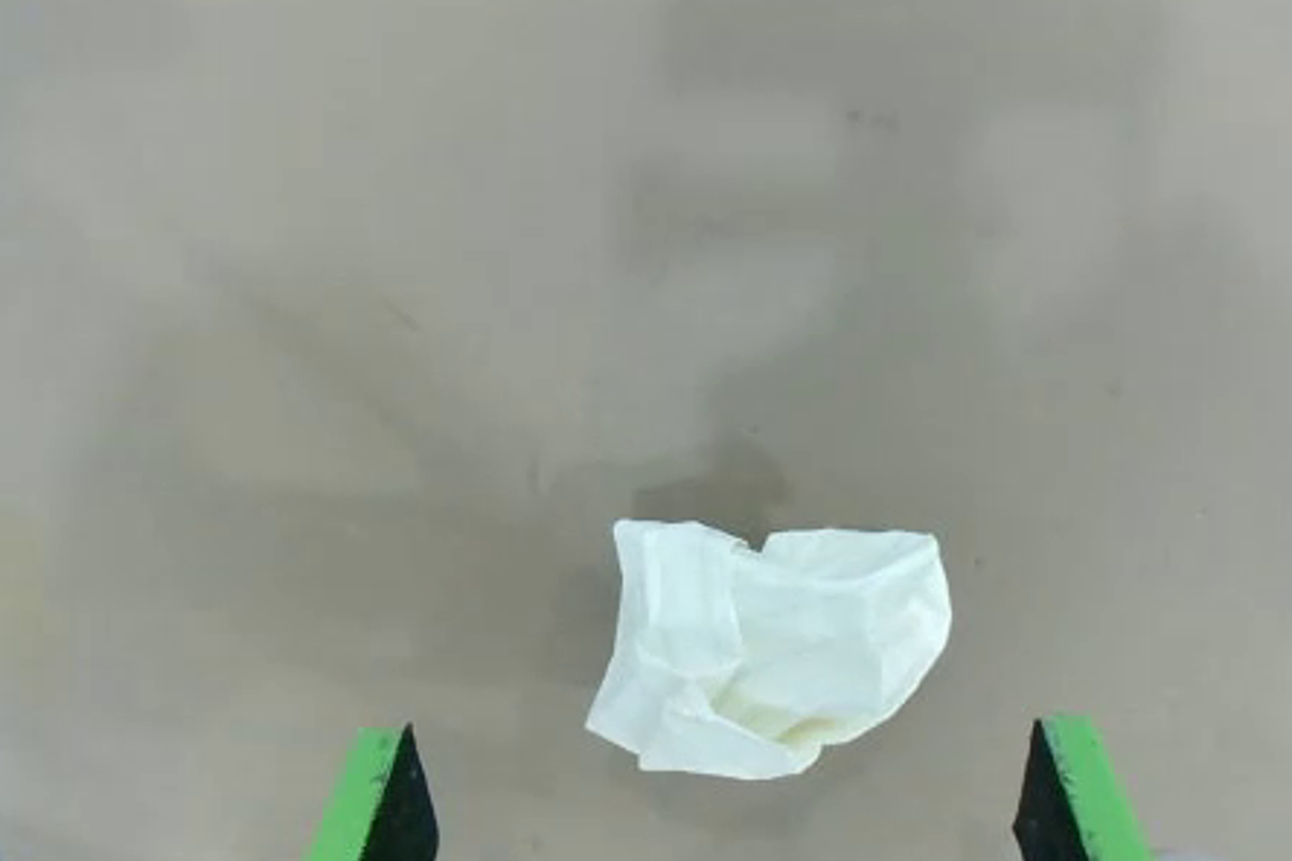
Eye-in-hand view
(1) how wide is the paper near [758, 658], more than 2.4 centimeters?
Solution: Yes
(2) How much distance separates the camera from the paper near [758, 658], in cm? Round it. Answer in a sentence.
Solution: The range from the camera to the paper near [758, 658] is 15 centimeters.
